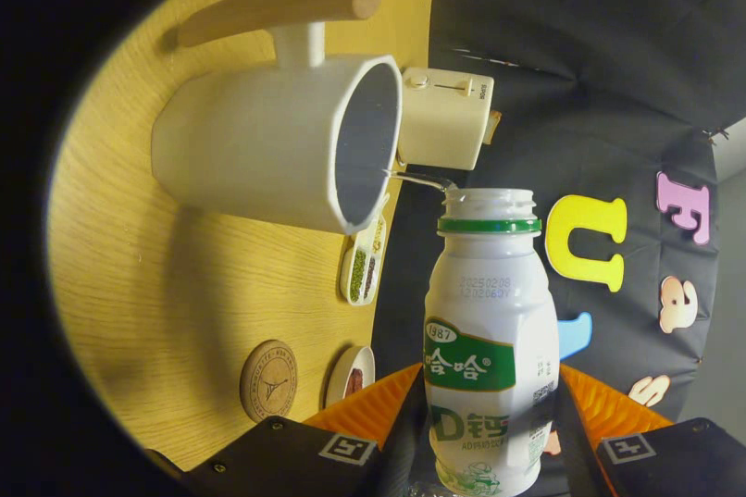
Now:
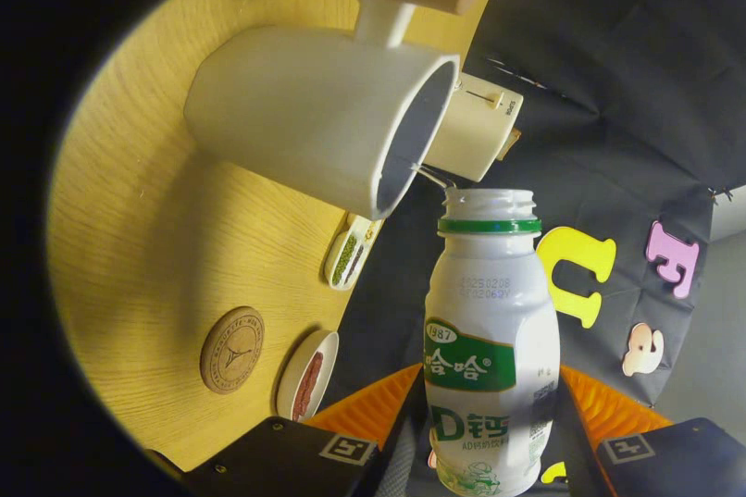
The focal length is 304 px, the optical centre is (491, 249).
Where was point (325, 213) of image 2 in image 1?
[325, 236]
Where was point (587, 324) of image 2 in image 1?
[614, 288]
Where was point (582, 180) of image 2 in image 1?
[575, 146]
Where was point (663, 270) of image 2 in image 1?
[678, 219]
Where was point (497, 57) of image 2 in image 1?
[461, 46]
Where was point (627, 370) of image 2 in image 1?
[666, 327]
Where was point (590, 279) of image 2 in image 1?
[607, 242]
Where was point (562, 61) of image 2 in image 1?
[522, 35]
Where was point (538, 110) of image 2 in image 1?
[516, 88]
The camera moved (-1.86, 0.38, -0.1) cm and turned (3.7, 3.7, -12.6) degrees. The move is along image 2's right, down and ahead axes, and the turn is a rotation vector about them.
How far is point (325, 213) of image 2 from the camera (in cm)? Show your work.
Match in image 1: (325, 236)
Lens distortion: too large to triangulate
Depth by eye ≈ 32.6 cm
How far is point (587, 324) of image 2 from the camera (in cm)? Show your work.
Match in image 1: (614, 288)
Lens distortion: too large to triangulate
Depth by eye ≈ 97.2 cm
